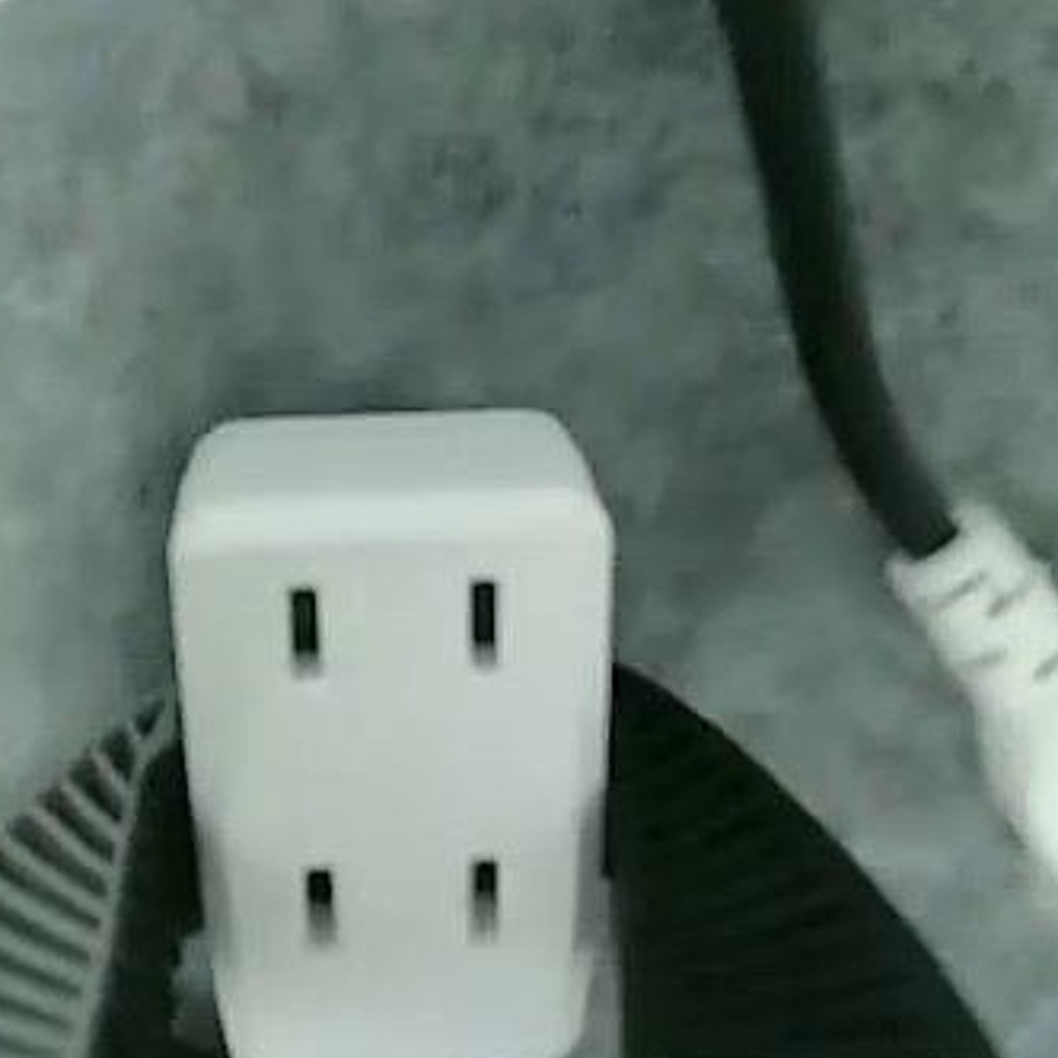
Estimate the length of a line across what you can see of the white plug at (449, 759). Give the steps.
Physical size ≈ 2.9 cm
Endpoints: (189, 768), (603, 754)
Apparent size = √((603 - 189)² + (768 - 754)²) = 414 px
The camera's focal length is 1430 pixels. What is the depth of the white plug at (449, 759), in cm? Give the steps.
Distance = focal length · physical size / apparent size = 1430 · 2.9 / 414 = 10.0 cm
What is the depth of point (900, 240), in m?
0.117
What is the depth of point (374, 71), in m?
0.109
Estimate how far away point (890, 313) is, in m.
0.118
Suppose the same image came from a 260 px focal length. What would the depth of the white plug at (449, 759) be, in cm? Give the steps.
Distance = focal length · physical size / apparent size = 260 · 2.9 / 414 = 1.8 cm
